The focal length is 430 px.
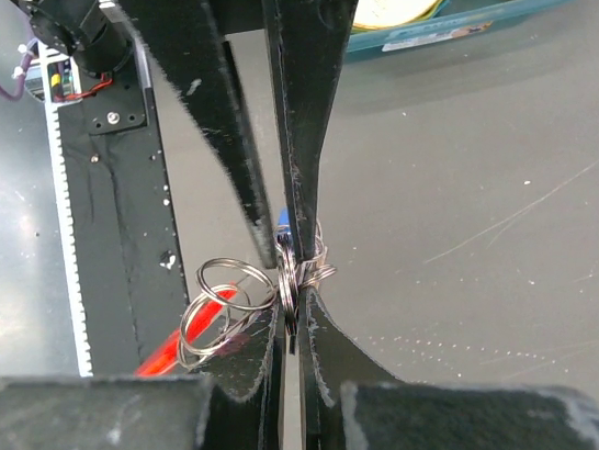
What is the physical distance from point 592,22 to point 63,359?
733 mm

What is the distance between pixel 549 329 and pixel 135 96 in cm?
53.9

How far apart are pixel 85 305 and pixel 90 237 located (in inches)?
3.00

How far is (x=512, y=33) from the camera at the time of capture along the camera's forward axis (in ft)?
1.699

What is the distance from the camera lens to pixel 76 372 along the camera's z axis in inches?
18.31

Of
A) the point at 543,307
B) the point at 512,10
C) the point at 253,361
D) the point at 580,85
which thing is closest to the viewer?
the point at 253,361

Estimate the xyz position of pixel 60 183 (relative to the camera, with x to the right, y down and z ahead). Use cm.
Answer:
(-27.8, -4.8, 50.2)

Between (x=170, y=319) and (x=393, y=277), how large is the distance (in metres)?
0.250

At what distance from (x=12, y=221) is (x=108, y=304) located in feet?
0.500

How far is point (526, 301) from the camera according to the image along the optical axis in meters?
0.463

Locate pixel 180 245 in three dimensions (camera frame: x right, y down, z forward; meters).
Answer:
(-0.135, 0.023, 0.489)

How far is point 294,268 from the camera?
137 mm

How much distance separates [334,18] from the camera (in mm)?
89

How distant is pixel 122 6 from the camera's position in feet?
0.261

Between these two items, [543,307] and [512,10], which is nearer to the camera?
[512,10]

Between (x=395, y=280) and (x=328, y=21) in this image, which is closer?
(x=328, y=21)

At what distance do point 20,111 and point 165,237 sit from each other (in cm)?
24.0

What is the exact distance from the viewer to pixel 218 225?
49.1cm

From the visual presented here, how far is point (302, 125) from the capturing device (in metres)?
0.106

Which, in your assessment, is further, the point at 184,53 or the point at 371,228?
the point at 371,228

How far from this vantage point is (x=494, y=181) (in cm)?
48.7

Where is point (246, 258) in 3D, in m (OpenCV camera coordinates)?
(-0.060, 0.038, 0.484)

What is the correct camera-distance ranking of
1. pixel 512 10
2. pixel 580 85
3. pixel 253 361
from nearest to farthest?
pixel 253 361, pixel 512 10, pixel 580 85
